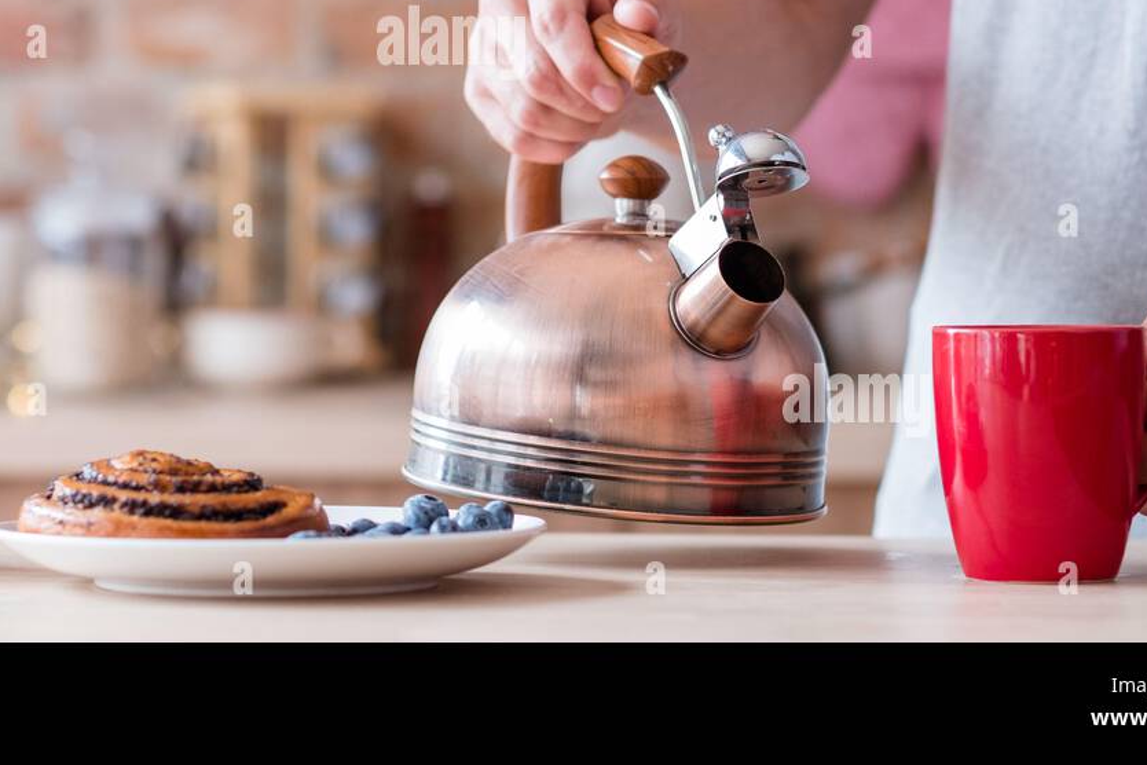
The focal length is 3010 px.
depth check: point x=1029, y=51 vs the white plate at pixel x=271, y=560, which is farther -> point x=1029, y=51
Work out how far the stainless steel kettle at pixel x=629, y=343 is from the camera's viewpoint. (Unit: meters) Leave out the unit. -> 1.288
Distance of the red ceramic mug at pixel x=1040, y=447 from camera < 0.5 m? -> no
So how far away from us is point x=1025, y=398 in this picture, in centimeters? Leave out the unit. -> 126.7
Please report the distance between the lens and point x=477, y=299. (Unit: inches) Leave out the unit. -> 52.8
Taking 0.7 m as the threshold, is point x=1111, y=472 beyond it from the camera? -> yes
